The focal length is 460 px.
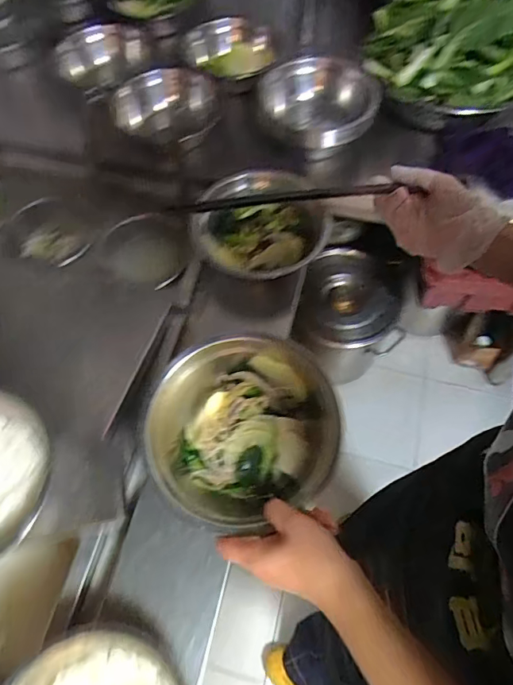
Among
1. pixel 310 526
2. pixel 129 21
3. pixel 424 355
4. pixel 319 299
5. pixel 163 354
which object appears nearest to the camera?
pixel 310 526

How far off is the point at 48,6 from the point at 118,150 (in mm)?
396

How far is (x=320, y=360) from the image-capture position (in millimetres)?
1185

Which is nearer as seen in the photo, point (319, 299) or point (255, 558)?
point (255, 558)

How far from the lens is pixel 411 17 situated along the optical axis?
0.733 metres

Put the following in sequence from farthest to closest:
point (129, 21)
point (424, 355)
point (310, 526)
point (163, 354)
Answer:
point (424, 355) > point (129, 21) > point (163, 354) > point (310, 526)

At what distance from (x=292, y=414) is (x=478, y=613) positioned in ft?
0.777

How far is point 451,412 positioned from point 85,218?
1.116 m

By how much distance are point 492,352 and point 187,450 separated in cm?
106.1

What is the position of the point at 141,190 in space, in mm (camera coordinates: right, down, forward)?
(-200, -265, 808)

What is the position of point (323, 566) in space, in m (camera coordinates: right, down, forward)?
(0.051, 0.170, 0.353)

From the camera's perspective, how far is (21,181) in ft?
2.675

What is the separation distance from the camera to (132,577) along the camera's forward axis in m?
0.508

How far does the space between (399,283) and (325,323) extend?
0.226 metres

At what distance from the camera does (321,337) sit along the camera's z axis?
3.925ft

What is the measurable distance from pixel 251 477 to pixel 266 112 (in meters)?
0.621

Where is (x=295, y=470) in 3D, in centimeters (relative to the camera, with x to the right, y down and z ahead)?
(3.8, 12.7, 46.0)

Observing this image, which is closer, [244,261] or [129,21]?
[244,261]

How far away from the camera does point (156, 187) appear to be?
0.814 m

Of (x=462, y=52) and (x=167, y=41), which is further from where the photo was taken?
(x=167, y=41)

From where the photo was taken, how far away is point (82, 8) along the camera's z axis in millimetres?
928

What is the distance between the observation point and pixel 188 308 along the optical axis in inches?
26.46

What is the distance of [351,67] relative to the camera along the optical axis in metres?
0.755
